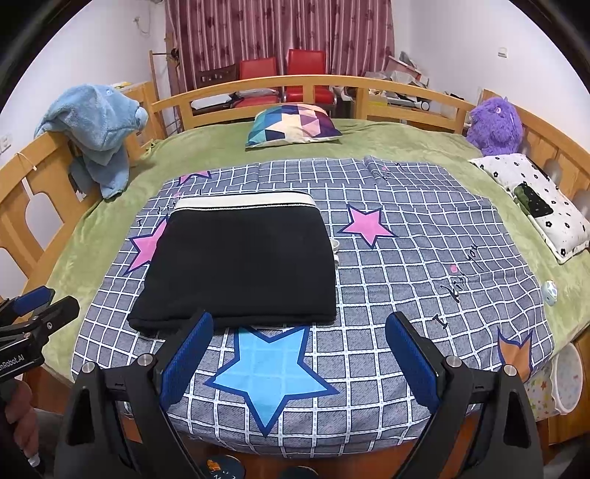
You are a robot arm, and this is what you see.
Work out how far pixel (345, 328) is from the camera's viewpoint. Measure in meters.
0.308
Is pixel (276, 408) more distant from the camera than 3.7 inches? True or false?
true
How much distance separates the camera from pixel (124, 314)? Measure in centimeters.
31.2
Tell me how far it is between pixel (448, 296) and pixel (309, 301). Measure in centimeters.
24.5
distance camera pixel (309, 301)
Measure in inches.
12.2
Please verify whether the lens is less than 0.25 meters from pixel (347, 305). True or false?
false
